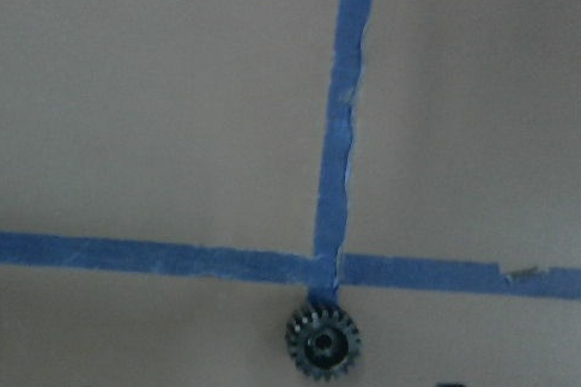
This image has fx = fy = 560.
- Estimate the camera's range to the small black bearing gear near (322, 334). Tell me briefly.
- 17.3 cm.
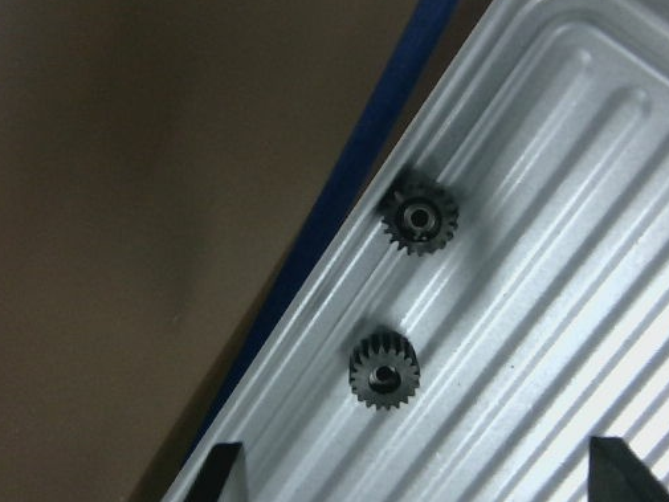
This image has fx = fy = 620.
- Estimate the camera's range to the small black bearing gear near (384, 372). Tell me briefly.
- 18.9 cm.
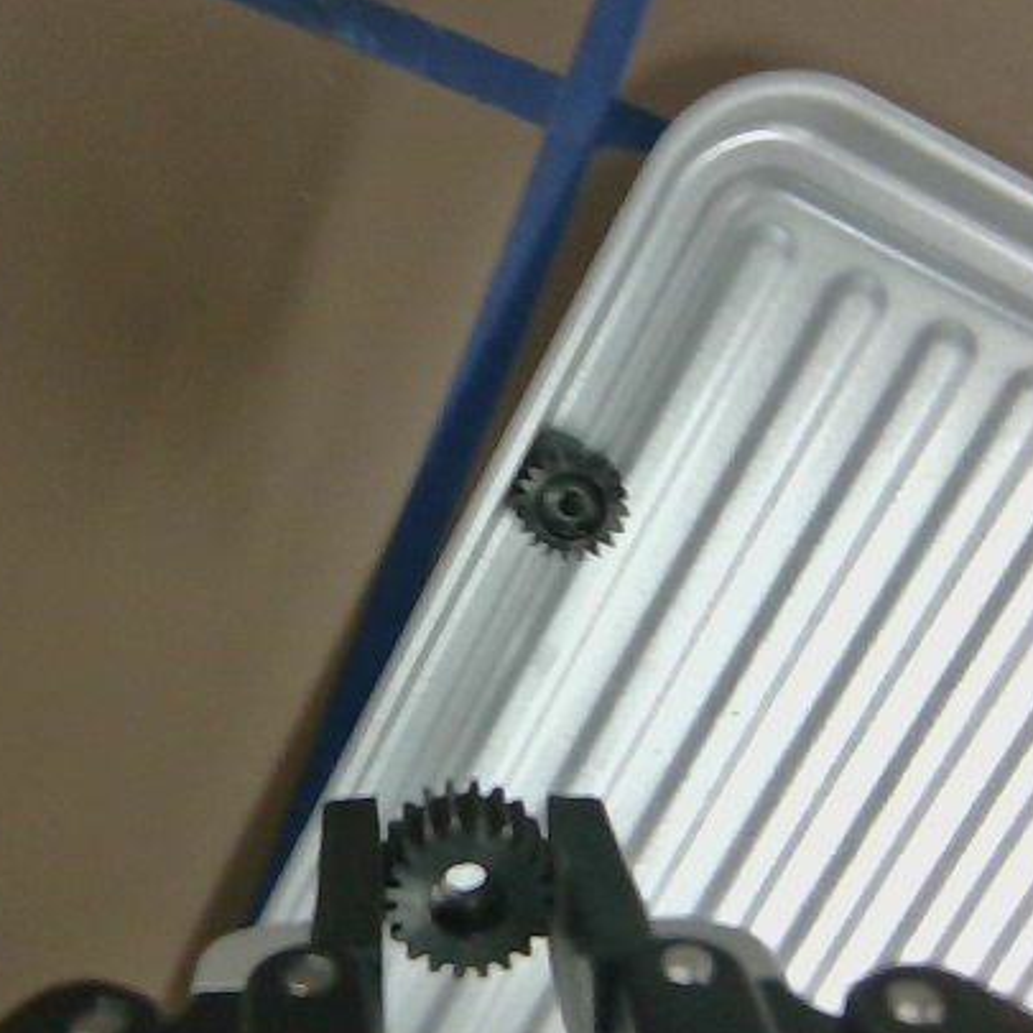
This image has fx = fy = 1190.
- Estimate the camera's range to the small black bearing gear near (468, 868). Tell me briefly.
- 14.0 cm.
